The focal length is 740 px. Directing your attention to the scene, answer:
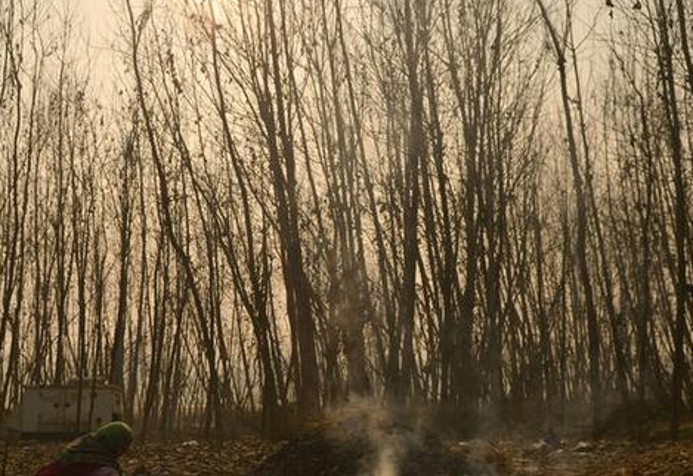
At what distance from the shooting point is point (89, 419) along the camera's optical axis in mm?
14034

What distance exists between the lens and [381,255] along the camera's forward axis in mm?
13374

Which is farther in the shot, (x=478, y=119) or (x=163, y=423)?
(x=163, y=423)

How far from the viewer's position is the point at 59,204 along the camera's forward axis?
14648mm

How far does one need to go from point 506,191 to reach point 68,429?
9804 millimetres

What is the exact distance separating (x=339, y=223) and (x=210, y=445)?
425cm

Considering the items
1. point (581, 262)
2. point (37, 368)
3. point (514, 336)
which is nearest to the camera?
point (581, 262)

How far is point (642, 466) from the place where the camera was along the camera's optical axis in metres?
5.64

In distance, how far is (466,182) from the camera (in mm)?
12791

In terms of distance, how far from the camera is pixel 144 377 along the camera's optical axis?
84.4ft

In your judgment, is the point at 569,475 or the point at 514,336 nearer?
the point at 569,475

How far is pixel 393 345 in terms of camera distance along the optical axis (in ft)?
38.6

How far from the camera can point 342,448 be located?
24.9 feet

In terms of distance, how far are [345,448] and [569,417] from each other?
11.6m

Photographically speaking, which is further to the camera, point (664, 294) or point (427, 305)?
point (664, 294)

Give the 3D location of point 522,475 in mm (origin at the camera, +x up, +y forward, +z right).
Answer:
(-2264, 6948, 1677)

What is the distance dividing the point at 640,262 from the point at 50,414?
607 inches

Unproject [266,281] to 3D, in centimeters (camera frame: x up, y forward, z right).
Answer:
(-78, 1313, -143)

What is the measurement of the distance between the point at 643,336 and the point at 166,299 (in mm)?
9333

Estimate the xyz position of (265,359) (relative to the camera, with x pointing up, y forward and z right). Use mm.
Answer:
(-1830, 10962, -1218)

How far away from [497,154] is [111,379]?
8.94 metres

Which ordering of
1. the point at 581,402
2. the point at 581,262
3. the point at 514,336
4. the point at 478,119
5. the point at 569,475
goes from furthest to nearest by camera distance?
1. the point at 581,402
2. the point at 514,336
3. the point at 478,119
4. the point at 581,262
5. the point at 569,475

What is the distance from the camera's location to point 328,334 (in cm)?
1246
